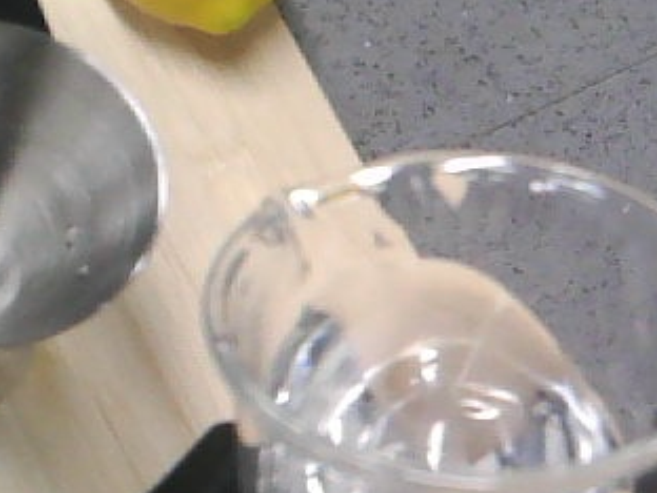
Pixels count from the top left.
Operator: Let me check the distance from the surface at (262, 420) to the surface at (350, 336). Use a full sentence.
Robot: From the surface at (262, 420) to the surface at (350, 336) it is 0.9 inches.
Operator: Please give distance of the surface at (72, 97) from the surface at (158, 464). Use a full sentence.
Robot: The straight-line distance between the surface at (72, 97) and the surface at (158, 464) is 7.0 inches.
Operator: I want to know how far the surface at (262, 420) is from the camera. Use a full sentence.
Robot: The surface at (262, 420) has a depth from the camera of 4.1 inches.
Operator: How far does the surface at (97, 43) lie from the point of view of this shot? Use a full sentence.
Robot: The camera is separated from the surface at (97, 43) by 13.4 inches.
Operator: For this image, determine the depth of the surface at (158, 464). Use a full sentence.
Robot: The camera's distance to the surface at (158, 464) comes out to 12.3 inches.
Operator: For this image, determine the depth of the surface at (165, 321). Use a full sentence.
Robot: Relative to the camera, the surface at (165, 321) sits at a depth of 12.8 inches.
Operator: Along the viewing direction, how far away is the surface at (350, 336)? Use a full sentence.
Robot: The picture puts the surface at (350, 336) at a depth of 4.8 inches.
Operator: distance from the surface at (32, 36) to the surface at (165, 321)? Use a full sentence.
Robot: The vector from the surface at (32, 36) to the surface at (165, 321) has a length of 7.2 inches.
